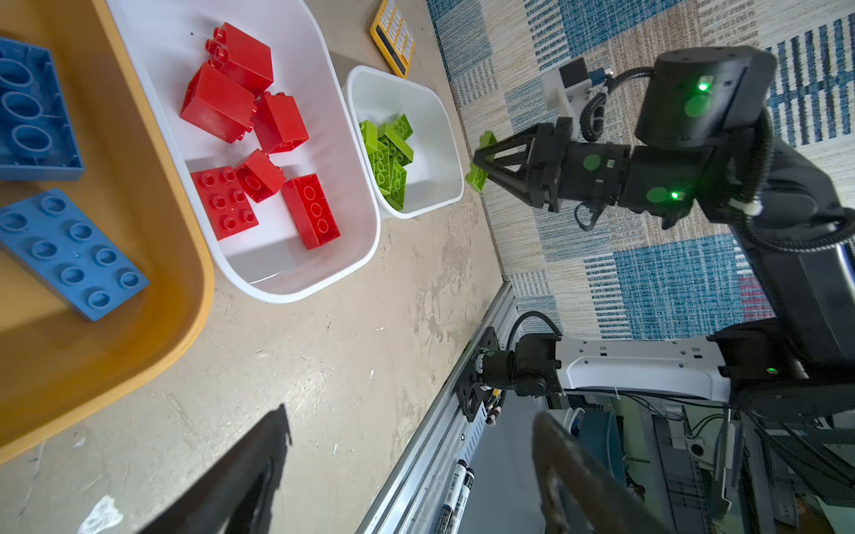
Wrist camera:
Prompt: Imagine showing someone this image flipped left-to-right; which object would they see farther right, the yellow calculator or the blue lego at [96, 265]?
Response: the blue lego

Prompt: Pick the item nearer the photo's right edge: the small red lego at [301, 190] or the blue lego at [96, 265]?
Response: the small red lego

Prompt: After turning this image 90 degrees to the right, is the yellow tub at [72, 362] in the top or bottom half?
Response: top

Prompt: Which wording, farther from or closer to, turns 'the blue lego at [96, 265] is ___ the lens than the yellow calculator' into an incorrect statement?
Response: farther from

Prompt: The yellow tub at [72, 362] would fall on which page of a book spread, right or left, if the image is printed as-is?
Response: left

